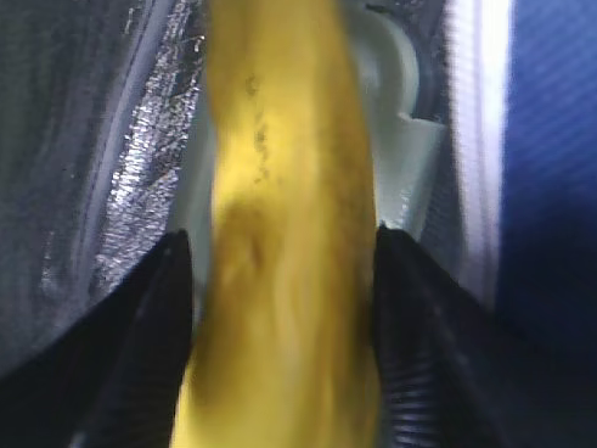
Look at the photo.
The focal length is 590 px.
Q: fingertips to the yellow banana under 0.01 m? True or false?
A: false
